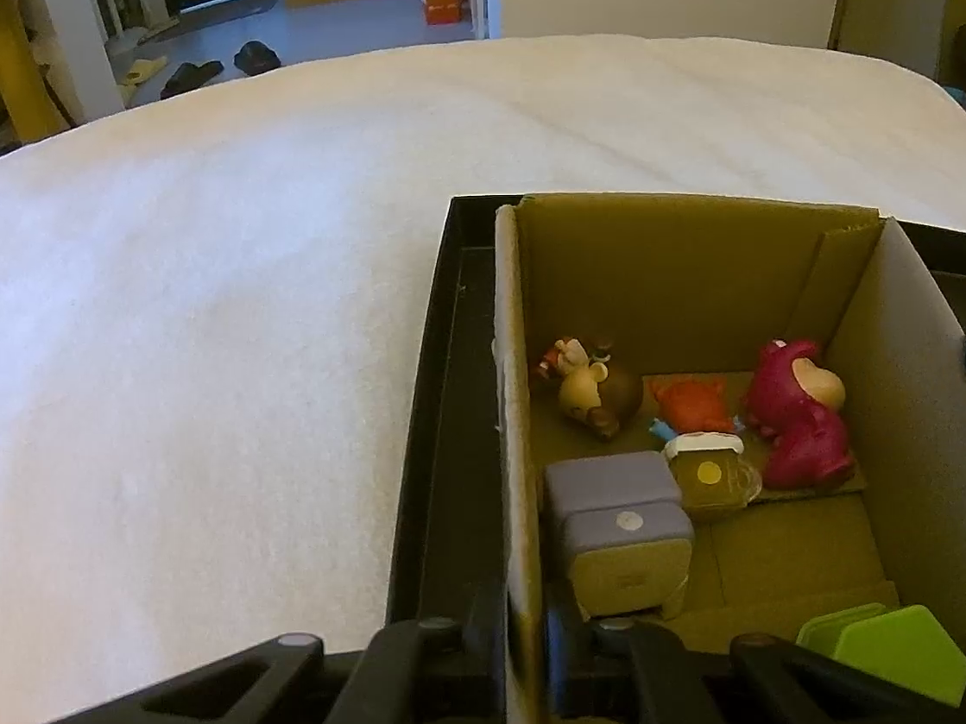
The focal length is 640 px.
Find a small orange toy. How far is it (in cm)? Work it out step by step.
Position in the image: (694, 402)
Opposite edges: (659, 407), (726, 405)
Size in the image = √((726 - 659)² + (407 - 405)²) = 67 px
Physical size ≈ 2.6 cm
Depth = focal length × physical size / size in the image = 640 × 2.6 / 67 = 24.8 cm
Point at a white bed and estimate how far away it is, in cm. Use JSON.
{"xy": [146, 299], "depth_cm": 34.2}
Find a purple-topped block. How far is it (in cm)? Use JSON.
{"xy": [625, 536], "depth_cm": 18.7}
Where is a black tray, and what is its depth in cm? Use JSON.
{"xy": [422, 437], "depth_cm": 25.6}
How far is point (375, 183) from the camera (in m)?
0.400
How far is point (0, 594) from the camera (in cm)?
22.7
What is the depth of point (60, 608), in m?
0.225
